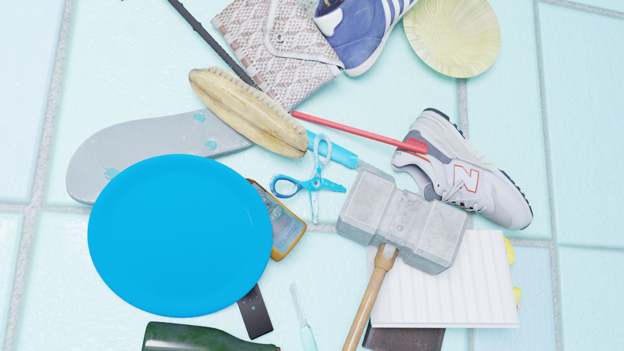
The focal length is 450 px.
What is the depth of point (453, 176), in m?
0.65
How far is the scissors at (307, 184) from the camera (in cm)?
65.2
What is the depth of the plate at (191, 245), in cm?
57.0
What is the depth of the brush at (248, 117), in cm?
62.4
